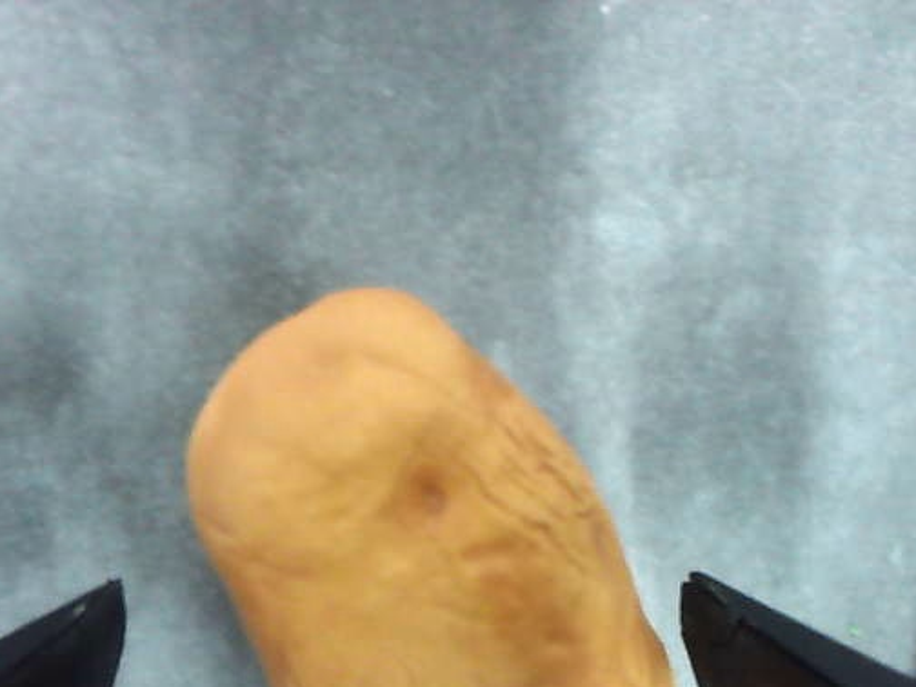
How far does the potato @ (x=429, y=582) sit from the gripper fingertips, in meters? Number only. 0.023
